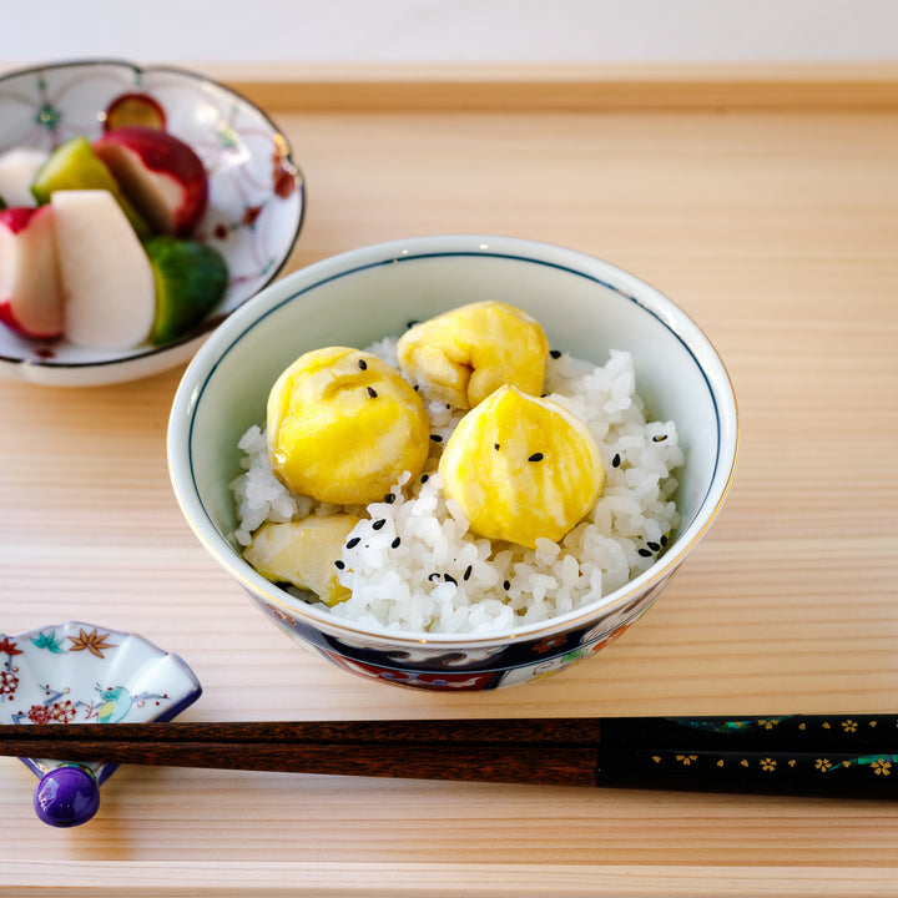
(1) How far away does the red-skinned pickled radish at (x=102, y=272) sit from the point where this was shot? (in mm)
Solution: 380 mm.
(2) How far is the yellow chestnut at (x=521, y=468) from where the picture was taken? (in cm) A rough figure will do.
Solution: 28 cm.
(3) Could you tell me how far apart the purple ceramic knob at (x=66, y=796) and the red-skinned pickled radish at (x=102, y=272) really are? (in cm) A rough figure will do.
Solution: 15 cm.
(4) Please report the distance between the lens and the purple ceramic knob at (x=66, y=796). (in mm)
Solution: 276 mm.
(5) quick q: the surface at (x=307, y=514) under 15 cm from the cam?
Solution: Nope.
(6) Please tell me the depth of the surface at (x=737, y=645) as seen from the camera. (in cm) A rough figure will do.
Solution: 31 cm.
